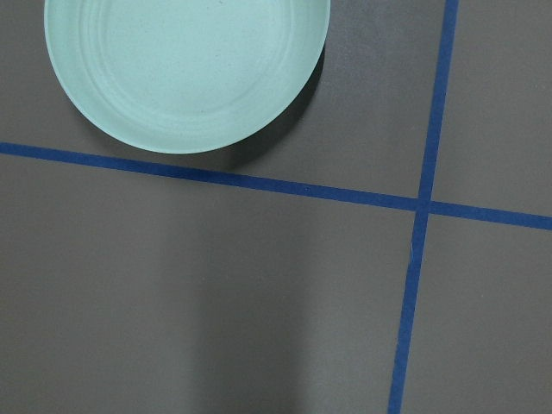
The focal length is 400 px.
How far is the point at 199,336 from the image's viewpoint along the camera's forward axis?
1.079 ft

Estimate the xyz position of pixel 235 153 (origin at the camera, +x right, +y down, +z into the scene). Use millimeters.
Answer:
(-33, -43, 329)

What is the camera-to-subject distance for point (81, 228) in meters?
0.340

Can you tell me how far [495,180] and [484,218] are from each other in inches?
1.21

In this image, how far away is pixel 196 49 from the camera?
330mm

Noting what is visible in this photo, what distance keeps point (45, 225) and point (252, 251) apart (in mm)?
182

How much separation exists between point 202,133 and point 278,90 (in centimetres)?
6.9

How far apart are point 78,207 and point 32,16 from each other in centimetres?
17.5

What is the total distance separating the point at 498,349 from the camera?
306mm

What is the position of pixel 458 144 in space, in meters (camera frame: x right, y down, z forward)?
(0.143, -0.048, 0.312)

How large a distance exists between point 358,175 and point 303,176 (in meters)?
0.044

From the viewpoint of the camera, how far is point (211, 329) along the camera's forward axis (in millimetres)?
328

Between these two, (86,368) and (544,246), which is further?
(86,368)

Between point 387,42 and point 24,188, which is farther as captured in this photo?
point 24,188

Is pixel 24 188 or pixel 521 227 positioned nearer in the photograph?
pixel 521 227

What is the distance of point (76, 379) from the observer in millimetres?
338

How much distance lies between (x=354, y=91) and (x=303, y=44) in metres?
0.055

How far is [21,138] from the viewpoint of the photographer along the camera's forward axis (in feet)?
1.142

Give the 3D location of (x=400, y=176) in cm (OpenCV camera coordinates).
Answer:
(9.9, -2.3, 31.6)

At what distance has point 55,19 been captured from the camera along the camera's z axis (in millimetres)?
320

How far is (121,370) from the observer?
0.335 meters
